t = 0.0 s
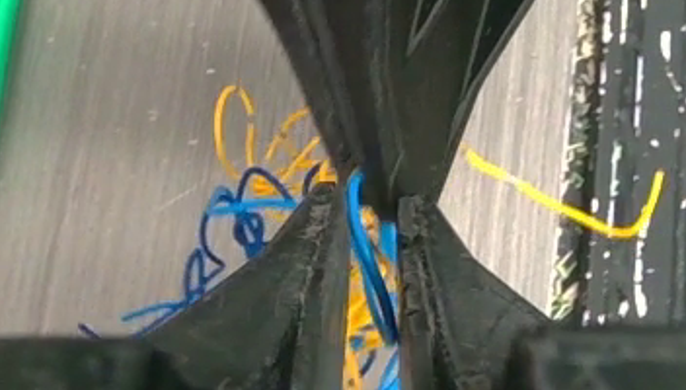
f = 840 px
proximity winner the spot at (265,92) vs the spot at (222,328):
spot at (222,328)
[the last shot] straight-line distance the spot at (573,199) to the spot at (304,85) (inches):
11.1
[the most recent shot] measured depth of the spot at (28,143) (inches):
15.8
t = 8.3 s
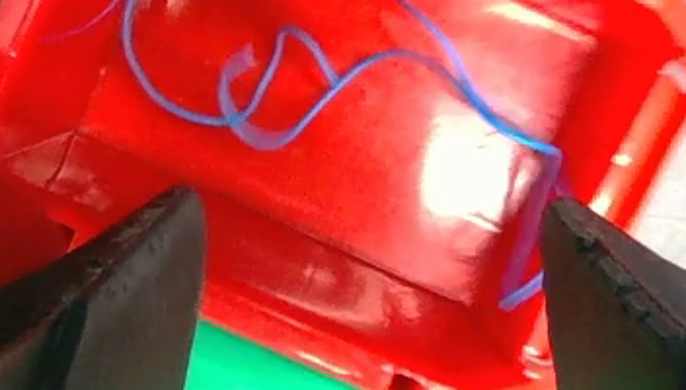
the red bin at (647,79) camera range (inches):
9.2
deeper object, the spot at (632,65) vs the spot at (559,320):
spot at (632,65)
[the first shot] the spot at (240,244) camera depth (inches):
15.3
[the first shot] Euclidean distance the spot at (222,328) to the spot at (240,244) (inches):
11.9
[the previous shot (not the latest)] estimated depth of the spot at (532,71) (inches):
15.7
